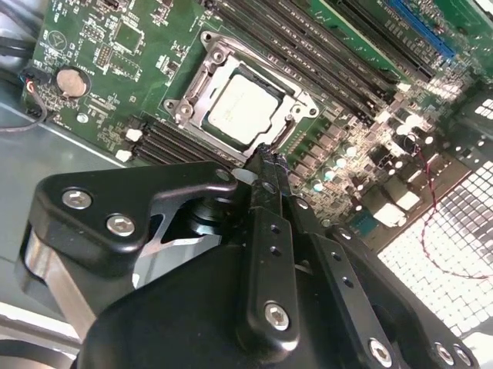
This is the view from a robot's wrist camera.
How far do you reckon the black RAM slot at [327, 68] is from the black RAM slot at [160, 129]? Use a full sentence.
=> Measured in 3D, the distance from the black RAM slot at [327, 68] to the black RAM slot at [160, 129] is 13.3 cm.
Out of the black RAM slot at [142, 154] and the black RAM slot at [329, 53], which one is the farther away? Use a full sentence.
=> Comparing how far the black RAM slot at [142, 154] and the black RAM slot at [329, 53] are from the camera, the farther is the black RAM slot at [142, 154].
